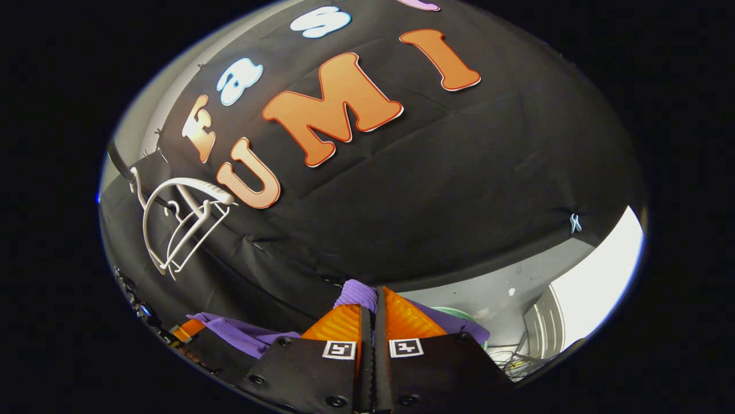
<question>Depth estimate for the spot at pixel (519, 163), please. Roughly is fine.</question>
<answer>About 52 centimetres</answer>
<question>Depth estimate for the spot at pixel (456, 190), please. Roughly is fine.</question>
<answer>About 63 centimetres</answer>
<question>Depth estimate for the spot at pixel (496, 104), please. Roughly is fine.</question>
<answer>About 42 centimetres</answer>
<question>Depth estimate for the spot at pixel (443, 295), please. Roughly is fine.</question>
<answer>About 107 centimetres</answer>
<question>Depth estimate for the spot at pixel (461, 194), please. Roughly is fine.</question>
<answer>About 64 centimetres</answer>
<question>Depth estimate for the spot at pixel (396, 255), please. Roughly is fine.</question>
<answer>About 87 centimetres</answer>
